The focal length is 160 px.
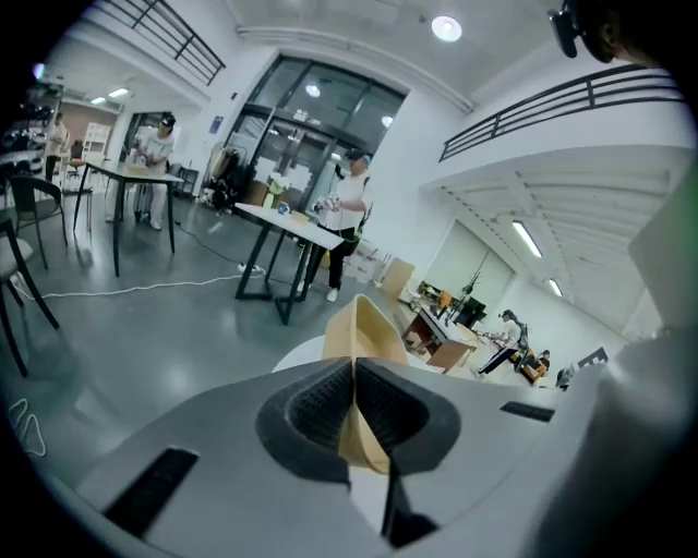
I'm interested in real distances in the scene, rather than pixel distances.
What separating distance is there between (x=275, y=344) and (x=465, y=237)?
15.067ft

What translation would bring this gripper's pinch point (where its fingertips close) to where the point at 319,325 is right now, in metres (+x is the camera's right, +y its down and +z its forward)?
(-0.304, 0.385, 1.320)

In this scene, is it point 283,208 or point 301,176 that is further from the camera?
point 301,176

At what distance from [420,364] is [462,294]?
4814 millimetres

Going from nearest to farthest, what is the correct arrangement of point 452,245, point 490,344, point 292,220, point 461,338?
point 292,220
point 461,338
point 452,245
point 490,344

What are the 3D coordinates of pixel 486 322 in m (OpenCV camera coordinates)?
(4.701, 1.586, 4.688)

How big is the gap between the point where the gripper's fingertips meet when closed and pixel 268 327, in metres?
1.23

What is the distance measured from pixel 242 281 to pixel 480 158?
2.99m

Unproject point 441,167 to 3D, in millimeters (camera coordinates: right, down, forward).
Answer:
(1627, -2002, 2463)

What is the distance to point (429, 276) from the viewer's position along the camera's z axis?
398.7 cm

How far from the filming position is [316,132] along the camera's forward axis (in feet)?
9.37

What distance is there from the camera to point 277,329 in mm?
1142

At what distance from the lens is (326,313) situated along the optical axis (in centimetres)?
167.1

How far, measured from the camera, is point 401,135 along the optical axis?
2.79m

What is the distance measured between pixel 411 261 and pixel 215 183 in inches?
188.74

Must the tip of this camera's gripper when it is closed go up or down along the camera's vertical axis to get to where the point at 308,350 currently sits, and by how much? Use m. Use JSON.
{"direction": "down", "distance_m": 0.090}

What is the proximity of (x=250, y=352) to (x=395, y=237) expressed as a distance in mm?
3386

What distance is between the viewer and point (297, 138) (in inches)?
113.06

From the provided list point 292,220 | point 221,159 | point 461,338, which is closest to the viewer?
point 292,220

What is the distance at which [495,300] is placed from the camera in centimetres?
440.2

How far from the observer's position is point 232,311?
1.06 meters

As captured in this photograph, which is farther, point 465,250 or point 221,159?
point 465,250

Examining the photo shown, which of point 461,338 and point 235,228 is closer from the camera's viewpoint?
point 461,338

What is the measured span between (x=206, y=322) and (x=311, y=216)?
3.12 m

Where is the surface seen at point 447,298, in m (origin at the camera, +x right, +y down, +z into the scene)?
(2.515, 0.564, 3.956)

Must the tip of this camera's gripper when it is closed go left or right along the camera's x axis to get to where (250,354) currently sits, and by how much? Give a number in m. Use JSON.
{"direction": "left", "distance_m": 0.624}

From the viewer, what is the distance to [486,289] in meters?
4.24
